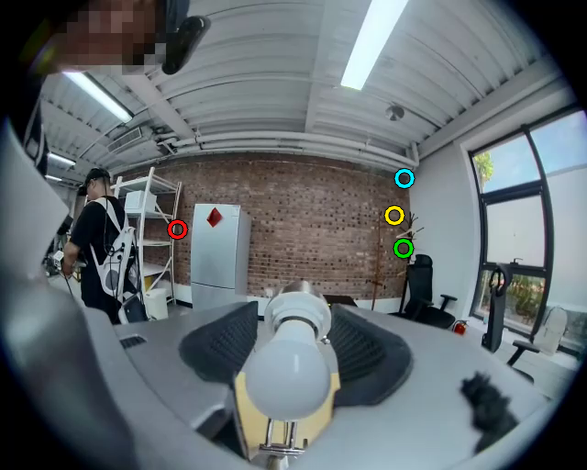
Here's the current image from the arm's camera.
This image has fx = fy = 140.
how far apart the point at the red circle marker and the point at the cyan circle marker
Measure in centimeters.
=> 416
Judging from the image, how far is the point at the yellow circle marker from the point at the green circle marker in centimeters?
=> 60
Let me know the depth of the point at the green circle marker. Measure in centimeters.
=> 206
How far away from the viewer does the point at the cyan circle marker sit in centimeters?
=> 212
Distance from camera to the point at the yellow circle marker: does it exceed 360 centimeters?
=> no
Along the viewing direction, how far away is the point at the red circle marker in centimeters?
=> 189
